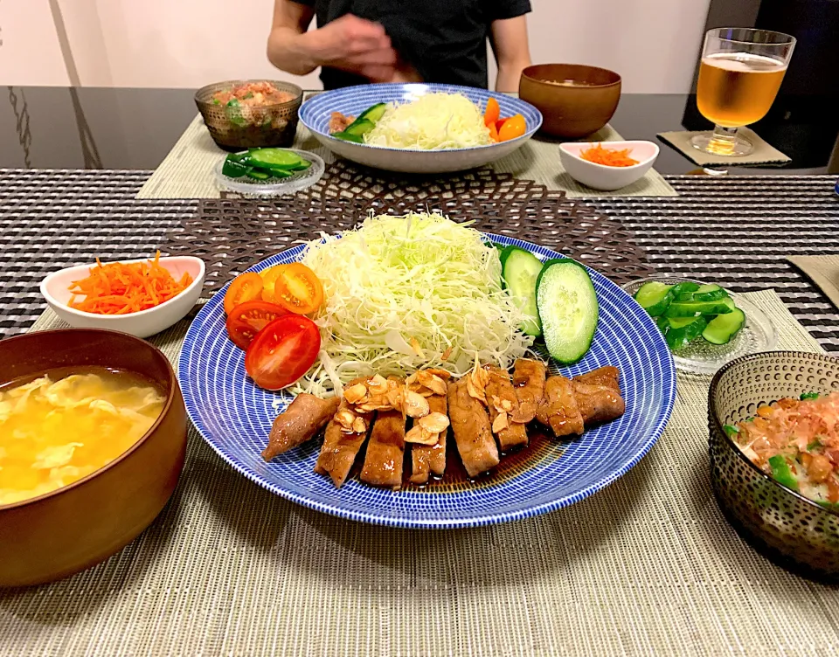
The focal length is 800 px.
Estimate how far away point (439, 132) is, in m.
0.708
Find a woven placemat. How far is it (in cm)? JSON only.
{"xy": [522, 162], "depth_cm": 75.5}
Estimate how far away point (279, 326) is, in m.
0.444
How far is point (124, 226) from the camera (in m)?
0.611
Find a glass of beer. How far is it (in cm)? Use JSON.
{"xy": [738, 83], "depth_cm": 72.7}
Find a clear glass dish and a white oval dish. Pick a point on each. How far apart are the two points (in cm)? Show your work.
Clear glass dish: at (719, 353), depth ≈ 48.0 cm
White oval dish: at (132, 320), depth ≈ 45.9 cm
Offset across the image ≈ 34.5 cm
Depth offset = 48.0 − 45.9 = 2.1 cm
Total distance = √(offset across the image² + depth offset²) = √(34.5² + 2.1²) = 34.6 cm
